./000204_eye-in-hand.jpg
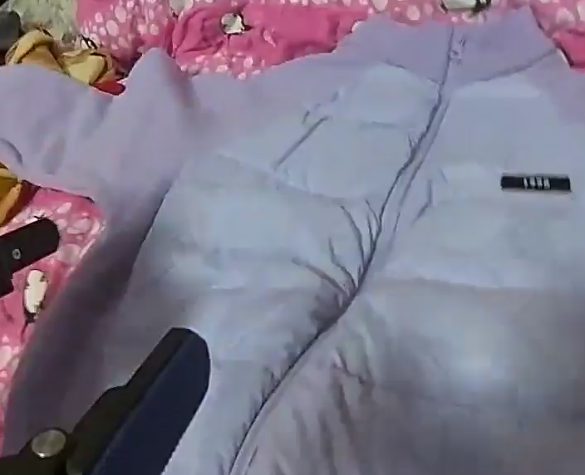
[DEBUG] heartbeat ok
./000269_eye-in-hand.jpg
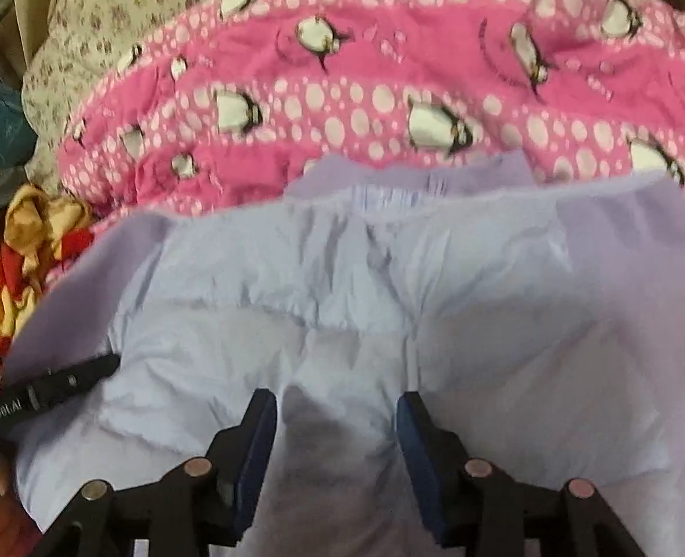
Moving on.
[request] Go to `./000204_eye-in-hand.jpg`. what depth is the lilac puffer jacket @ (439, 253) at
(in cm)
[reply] 26.1
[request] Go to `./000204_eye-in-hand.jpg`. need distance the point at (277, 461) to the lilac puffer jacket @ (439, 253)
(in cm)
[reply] 13.7
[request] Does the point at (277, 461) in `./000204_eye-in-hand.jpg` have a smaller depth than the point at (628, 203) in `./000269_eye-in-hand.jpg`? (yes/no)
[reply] No.
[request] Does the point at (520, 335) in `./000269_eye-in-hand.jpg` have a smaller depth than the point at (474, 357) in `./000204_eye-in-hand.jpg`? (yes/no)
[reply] Yes.
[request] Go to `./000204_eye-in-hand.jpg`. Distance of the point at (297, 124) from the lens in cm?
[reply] 38.1
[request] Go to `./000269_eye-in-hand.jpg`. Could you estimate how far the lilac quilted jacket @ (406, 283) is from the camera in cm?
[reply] 15.4
